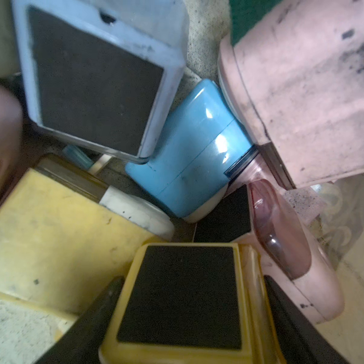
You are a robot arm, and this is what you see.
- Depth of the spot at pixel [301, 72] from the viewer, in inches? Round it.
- Approx. 3 in
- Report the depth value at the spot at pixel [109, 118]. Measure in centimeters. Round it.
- Approx. 9 cm
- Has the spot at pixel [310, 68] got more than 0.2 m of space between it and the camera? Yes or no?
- No
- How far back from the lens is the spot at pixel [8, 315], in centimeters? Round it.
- Approx. 11 cm
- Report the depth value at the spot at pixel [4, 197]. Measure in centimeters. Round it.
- Approx. 10 cm
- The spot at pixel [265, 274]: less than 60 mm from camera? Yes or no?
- No
